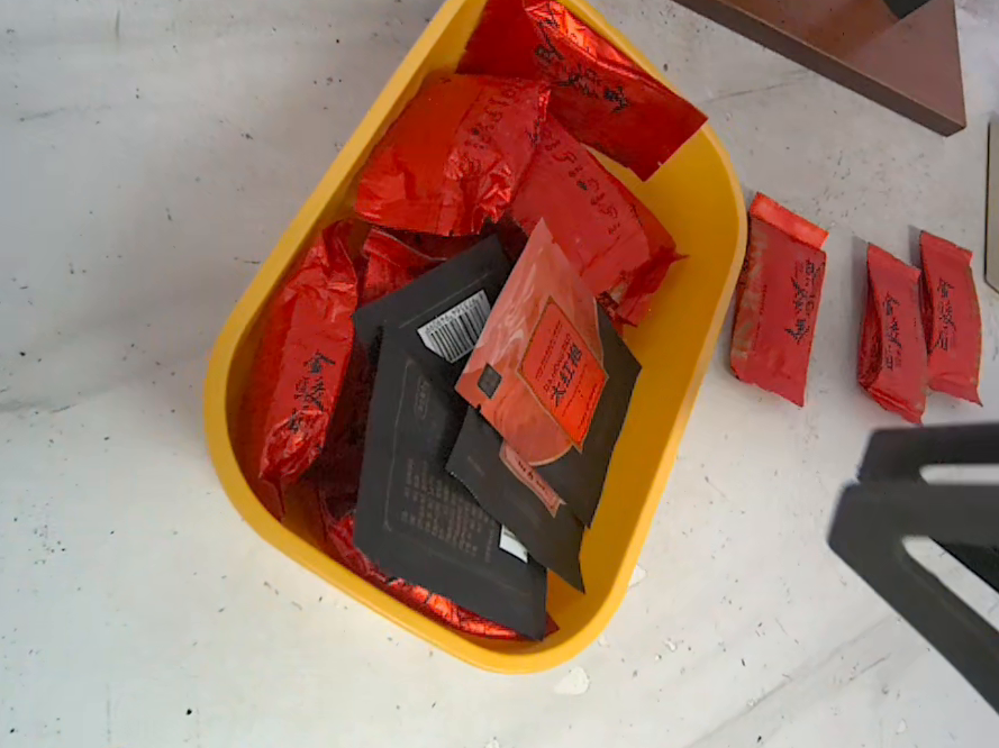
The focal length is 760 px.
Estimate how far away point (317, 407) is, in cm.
23.7
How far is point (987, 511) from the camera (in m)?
0.15
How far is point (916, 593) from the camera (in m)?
0.16
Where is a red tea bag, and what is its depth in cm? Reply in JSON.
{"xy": [783, 263], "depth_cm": 43.2}
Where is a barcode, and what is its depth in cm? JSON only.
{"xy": [454, 334], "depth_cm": 27.6}
